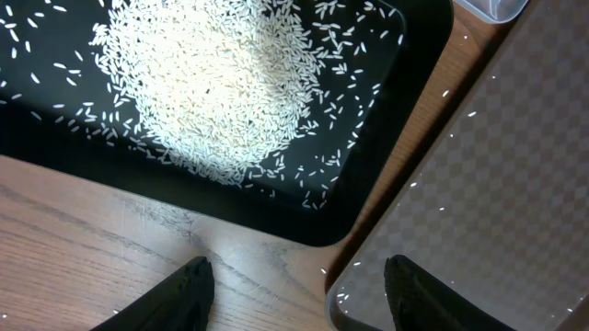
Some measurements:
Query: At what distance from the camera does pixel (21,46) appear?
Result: Around 18.7 centimeters.
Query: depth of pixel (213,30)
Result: Roughly 19.9 centimeters.
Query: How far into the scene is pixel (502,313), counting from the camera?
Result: Close to 32.6 centimeters.
